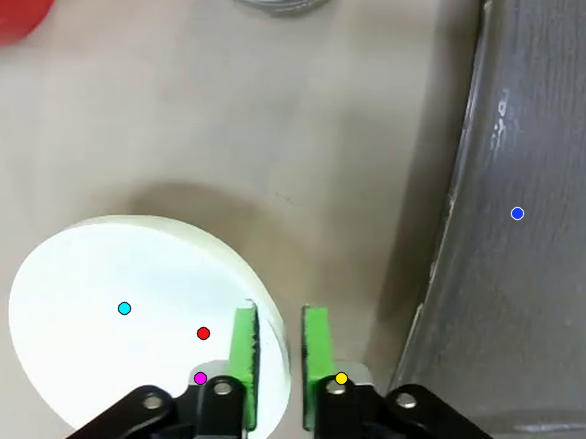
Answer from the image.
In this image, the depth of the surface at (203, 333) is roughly 15.6 centimetres.
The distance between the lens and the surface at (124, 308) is 15.1 centimetres.
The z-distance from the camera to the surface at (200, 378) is 10.4 centimetres.
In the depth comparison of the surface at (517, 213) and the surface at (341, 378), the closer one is the surface at (341, 378).
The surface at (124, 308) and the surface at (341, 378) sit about 8.6 centimetres from each other.
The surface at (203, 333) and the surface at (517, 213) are 13.3 centimetres apart.
